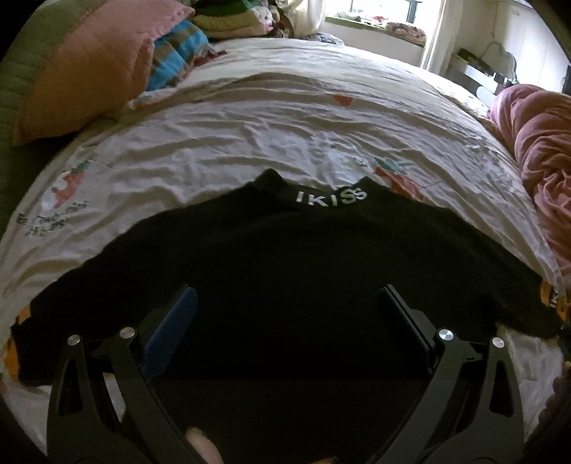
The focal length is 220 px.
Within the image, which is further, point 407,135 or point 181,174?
point 407,135

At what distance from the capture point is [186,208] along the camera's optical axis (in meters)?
0.236

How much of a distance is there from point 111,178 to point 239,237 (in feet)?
0.831

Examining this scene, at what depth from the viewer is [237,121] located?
0.350 metres

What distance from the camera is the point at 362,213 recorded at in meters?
0.246

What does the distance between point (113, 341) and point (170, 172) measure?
0.887 feet

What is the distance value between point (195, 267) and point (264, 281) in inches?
2.67

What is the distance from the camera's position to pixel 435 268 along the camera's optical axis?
20.1cm

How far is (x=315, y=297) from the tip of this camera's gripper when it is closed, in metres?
0.063

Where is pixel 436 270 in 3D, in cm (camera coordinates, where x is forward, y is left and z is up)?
(19.9, -16.8, -4.8)

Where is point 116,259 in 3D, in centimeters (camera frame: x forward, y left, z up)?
(19.1, 18.8, -3.6)

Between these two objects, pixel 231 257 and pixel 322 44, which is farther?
pixel 322 44

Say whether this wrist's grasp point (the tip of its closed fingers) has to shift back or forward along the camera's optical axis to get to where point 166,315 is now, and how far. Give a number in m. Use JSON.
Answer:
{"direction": "back", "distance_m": 0.050}

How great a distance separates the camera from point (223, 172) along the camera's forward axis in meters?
0.280

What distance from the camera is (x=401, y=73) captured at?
0.781 meters

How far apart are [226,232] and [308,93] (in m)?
0.368

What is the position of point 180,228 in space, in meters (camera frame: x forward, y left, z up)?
(0.220, 0.113, -0.001)

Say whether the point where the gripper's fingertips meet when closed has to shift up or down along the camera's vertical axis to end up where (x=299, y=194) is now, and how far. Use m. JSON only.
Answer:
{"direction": "up", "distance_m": 0.073}

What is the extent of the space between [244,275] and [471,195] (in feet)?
1.282

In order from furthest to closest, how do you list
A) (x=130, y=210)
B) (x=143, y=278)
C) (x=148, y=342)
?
(x=130, y=210), (x=143, y=278), (x=148, y=342)

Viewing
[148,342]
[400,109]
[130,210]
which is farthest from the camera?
[400,109]

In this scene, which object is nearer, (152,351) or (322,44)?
(152,351)

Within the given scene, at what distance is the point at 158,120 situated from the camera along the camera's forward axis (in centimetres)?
35.6

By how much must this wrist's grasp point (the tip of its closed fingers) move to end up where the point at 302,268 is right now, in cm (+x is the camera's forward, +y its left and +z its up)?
(7.0, -1.7, -0.3)

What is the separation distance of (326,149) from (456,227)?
0.766 ft

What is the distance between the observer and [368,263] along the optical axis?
0.676ft

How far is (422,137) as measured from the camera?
375 millimetres
